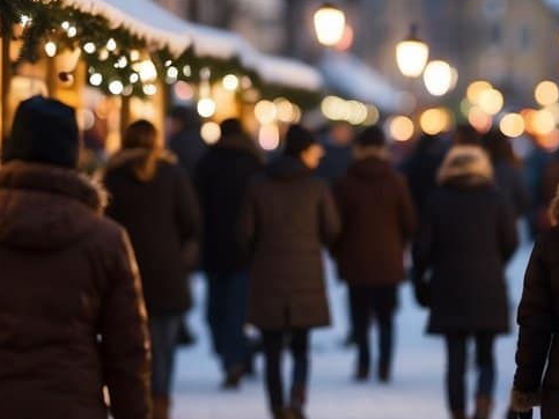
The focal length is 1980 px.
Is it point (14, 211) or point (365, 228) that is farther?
point (365, 228)

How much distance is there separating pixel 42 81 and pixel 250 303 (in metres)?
4.83

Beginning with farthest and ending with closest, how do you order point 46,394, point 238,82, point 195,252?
point 238,82 > point 195,252 > point 46,394

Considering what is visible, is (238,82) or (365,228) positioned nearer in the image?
(365,228)

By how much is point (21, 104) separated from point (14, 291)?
627mm

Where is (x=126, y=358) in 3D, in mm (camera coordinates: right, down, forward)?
(-453, 441, 5916)

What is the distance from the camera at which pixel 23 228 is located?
19.0 feet

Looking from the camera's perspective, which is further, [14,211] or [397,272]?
[397,272]

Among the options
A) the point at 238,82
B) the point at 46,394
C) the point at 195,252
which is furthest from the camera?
the point at 238,82

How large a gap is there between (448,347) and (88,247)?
7.72 metres

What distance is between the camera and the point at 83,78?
569 inches

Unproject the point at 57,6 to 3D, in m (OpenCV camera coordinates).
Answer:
(-1.12, -1.03, 10.02)

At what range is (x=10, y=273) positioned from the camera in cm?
582

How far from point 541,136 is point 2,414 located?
57855 mm

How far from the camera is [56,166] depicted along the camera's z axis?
596 centimetres

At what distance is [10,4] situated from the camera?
9.17 metres

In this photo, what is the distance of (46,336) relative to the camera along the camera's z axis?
5.80 metres

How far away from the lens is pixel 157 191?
44.9 feet

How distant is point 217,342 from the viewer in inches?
656

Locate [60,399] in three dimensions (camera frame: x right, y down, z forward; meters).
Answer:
(-0.64, 0.55, 5.81)

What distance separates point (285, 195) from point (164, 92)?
254 inches

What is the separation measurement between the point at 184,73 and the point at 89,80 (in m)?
2.72

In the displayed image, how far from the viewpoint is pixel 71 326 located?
5.84 meters
